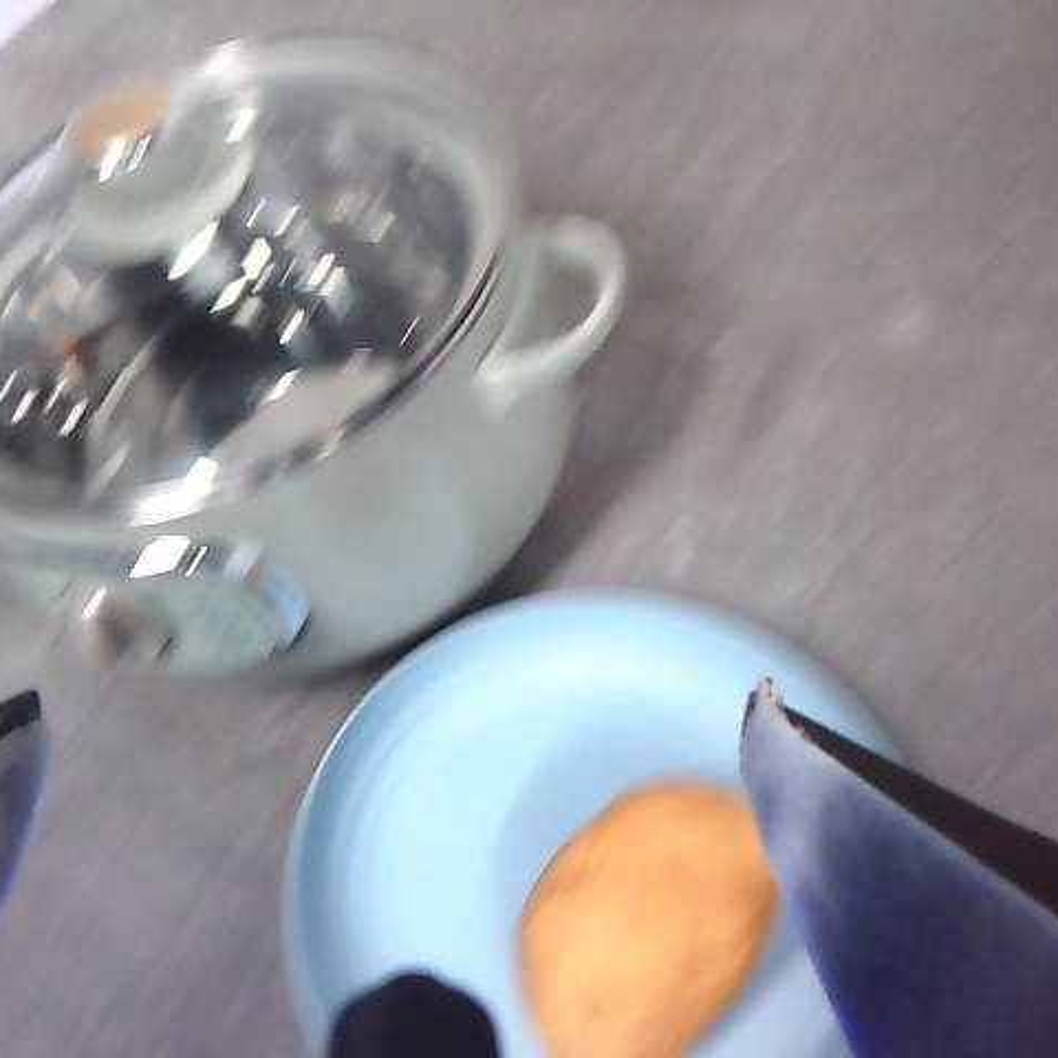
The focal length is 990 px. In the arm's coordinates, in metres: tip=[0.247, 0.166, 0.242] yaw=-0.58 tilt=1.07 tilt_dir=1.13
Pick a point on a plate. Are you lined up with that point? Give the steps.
Plate: pixel (516, 721)
Going straight down, the gripper lands at: (554, 1043)
Gap right in the picture: about -0.007 m
Gap up in the picture: about 0.114 m
Picture right, in the arm's axes = (cos(yaw), sin(yaw)) = (cos(-0.58), sin(-0.58)) = (0.836, -0.548)
Picture up, in the arm's axes = (-sin(yaw), cos(yaw)) = (0.548, 0.836)
Move = gap right * picture right + gap up * picture up = -0.007 * (0.836, -0.548) + 0.114 * (0.548, 0.836) = (0.057, 0.099) m
Goal = tip + move = (0.247, 0.166) + (0.057, 0.099) = (0.304, 0.265) m
Distance to move = sqrt(0.057^2 + 0.099^2) = 0.114 m
Lined up (within 0.02 m)? 0.114 >= 0.02, so no
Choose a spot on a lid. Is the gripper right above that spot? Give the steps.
Lid: pixel (201, 199)
Going straight down, the gripper lands at: (554, 1043)
Gap right in the picture: about -0.084 m
Gap up in the picture: about 0.237 m
Picture right, in the arm's axes = (cos(yaw), sin(yaw)) = (cos(-0.58), sin(-0.58)) = (0.836, -0.548)
Picture up, in the arm's axes = (-sin(yaw), cos(yaw)) = (0.548, 0.836)
Move = gap right * picture right + gap up * picture up = -0.084 * (0.836, -0.548) + 0.237 * (0.548, 0.836) = (0.060, 0.244) m
Goal = tip + move = (0.247, 0.166) + (0.060, 0.244) = (0.307, 0.410) m
Distance to move = sqrt(0.060^2 + 0.244^2) = 0.251 m
Lined up (within 0.02 m)? 0.251 >= 0.02, so no
